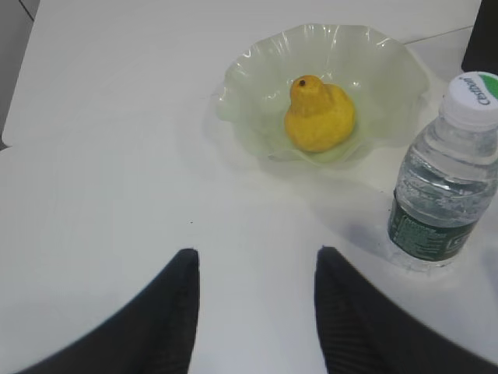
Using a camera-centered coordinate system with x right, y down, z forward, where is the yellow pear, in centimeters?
(6.9, -5.7, 38.2)

